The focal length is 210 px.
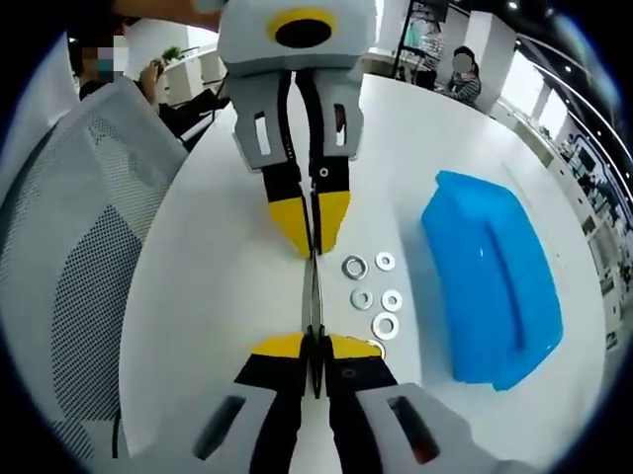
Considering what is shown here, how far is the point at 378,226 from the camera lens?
0.17 metres

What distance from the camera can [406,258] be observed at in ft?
0.52

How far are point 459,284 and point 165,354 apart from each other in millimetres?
213

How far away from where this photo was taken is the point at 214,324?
0.391 feet

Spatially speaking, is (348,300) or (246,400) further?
(348,300)

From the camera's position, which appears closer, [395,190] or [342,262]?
[342,262]

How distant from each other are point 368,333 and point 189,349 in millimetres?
121

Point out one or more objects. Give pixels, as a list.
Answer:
- mesh-back office chair [83,197]

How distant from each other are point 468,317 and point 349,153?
13.4 centimetres

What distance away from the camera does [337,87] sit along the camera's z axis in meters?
0.10

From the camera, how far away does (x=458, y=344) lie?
112mm

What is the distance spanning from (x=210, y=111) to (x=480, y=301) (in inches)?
39.65

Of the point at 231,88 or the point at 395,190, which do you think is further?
the point at 395,190

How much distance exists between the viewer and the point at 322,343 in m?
0.11

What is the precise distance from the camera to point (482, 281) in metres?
0.10

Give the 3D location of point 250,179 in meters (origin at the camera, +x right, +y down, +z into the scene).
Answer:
(-0.066, -0.061, 0.193)

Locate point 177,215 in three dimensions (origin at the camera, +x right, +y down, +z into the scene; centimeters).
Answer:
(-13.1, -2.4, 16.4)

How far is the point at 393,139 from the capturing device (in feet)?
0.85
